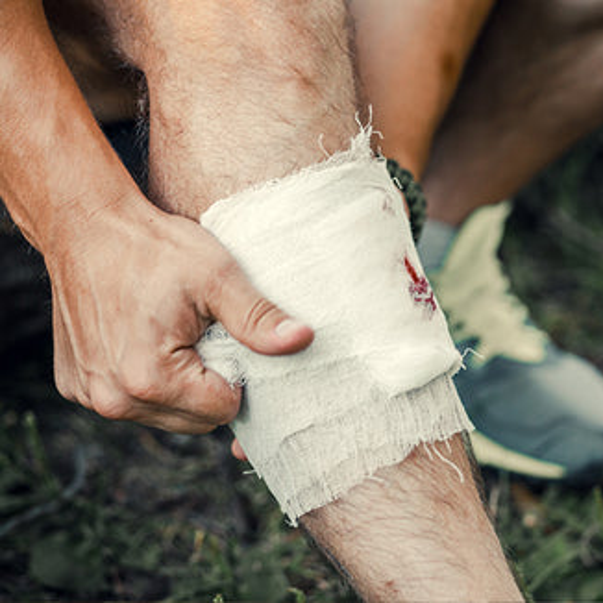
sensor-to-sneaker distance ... 84.5 centimetres
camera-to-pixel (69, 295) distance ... 57.9 centimetres
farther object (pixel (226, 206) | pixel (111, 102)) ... pixel (111, 102)
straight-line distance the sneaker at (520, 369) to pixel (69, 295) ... 34.4 centimetres
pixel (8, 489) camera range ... 82.6 centimetres
